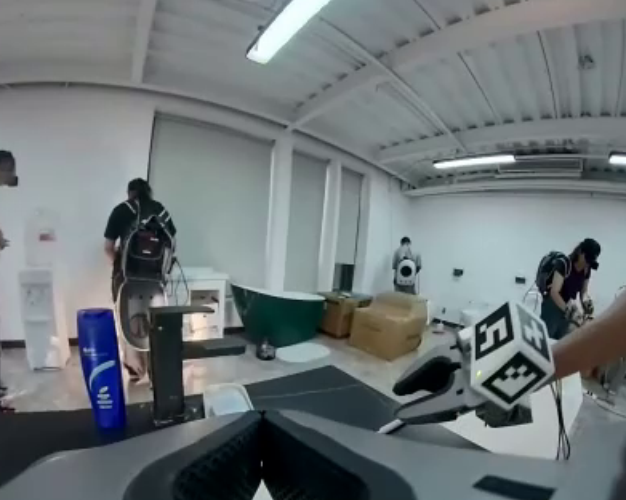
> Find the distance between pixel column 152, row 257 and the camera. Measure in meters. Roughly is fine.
roughly 1.33 m
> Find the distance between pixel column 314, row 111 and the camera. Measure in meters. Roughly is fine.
roughly 2.74 m
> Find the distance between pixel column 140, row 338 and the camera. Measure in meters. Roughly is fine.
roughly 1.19 m
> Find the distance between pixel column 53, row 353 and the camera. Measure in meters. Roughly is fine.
roughly 1.11 m
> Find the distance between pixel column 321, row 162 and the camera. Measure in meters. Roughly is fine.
roughly 3.76 m
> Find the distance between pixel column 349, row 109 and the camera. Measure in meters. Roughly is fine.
roughly 2.98 m
